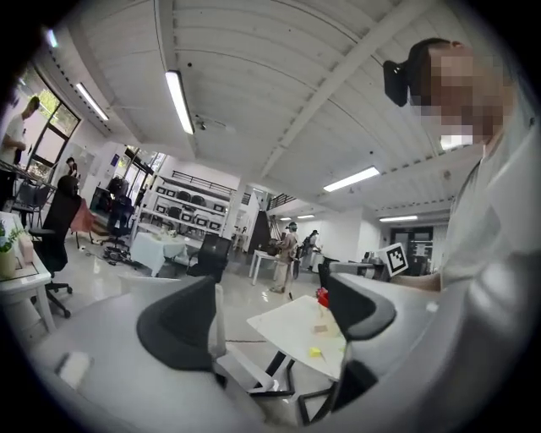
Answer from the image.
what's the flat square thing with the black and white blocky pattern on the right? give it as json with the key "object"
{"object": "fiducial marker"}
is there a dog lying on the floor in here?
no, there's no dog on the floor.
From where this photo was taken, how far away is the table near (287, 322)? Roughly is fine.
Roughly 0.6 m.
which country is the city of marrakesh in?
marrakesh is in morocco.
Is the red container near (322, 296) less than 0.3 m away from where the picture was taken? (yes/no)
no
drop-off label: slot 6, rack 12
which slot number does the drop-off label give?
the label says slot 6.
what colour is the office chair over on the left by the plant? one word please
black
